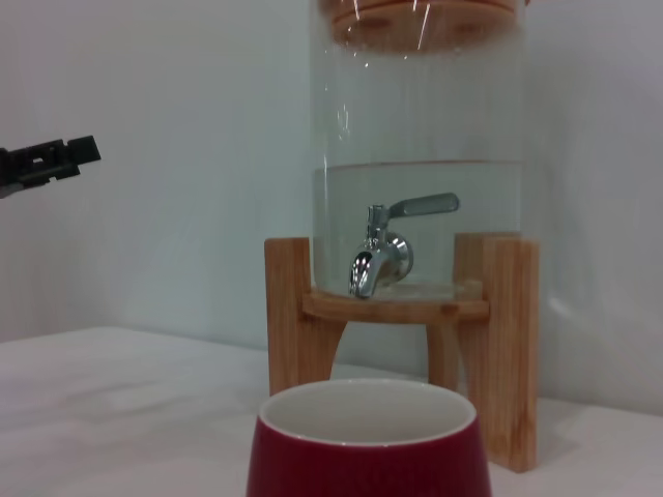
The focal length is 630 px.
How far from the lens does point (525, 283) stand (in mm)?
378

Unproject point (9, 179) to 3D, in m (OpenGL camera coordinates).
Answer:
(-0.237, 0.052, -0.457)

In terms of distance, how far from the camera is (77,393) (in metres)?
0.577

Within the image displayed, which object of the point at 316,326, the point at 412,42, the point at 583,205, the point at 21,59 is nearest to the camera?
the point at 412,42

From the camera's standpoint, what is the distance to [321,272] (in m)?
0.449

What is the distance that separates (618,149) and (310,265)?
0.843 ft

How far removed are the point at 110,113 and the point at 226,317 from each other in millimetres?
343

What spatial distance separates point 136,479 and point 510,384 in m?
0.234

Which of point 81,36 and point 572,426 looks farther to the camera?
point 81,36

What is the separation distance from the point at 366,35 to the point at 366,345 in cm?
34.5

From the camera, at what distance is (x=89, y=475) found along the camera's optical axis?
388 mm

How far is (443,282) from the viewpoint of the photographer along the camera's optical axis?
40.5 centimetres

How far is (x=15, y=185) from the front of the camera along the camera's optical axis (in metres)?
0.462

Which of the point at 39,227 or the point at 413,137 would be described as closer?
the point at 413,137

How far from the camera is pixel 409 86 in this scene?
0.408 m

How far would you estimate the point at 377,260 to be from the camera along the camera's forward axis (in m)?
0.370

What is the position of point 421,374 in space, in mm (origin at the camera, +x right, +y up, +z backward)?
(81, -121, -616)

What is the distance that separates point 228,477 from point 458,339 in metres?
0.170

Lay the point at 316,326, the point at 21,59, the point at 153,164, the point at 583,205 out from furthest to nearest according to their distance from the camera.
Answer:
1. the point at 21,59
2. the point at 153,164
3. the point at 583,205
4. the point at 316,326

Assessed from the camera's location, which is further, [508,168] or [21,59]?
[21,59]

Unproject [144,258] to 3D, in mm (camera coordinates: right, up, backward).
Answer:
(-266, -10, -863)

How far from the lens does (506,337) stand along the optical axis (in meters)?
0.388

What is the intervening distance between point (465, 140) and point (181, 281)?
515 millimetres
